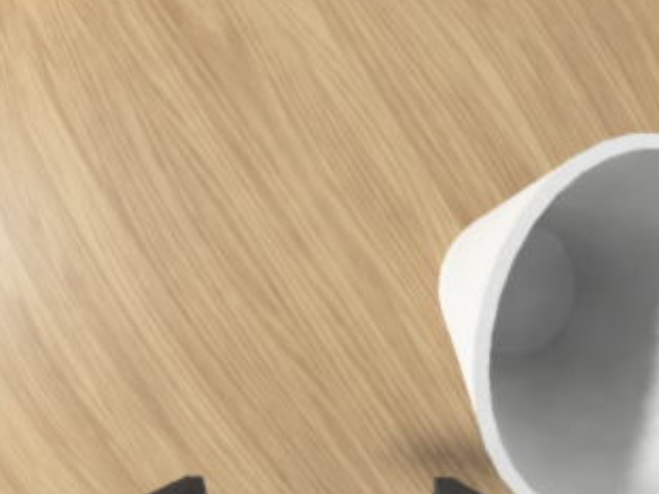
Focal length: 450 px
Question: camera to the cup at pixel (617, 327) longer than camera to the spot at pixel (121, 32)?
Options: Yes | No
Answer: No

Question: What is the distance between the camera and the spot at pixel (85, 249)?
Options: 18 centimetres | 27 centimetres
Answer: 18 centimetres

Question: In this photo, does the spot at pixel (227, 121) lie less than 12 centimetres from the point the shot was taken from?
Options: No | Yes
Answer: No

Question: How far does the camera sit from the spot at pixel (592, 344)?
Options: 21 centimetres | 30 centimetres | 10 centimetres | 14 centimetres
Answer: 14 centimetres

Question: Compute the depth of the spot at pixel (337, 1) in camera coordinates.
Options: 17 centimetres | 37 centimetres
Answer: 17 centimetres

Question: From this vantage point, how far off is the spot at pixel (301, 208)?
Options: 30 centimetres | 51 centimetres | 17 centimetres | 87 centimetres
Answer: 17 centimetres

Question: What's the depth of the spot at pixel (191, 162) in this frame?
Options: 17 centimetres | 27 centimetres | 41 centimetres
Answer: 17 centimetres

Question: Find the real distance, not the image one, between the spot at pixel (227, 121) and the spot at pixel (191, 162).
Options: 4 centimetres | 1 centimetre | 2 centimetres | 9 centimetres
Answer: 2 centimetres

